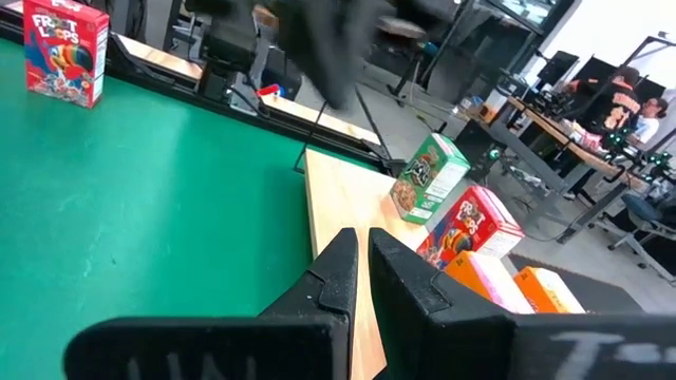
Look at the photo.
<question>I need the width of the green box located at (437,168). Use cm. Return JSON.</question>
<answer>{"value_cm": 7.8}</answer>
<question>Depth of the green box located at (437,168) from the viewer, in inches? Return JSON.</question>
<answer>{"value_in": 18.8}</answer>
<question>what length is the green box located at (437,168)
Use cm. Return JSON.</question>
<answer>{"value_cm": 12.8}</answer>
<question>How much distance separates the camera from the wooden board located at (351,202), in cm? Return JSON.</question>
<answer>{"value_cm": 50.4}</answer>
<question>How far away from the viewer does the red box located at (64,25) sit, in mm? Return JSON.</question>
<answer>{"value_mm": 407}</answer>
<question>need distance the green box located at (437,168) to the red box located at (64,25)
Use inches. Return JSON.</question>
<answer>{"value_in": 19.6}</answer>
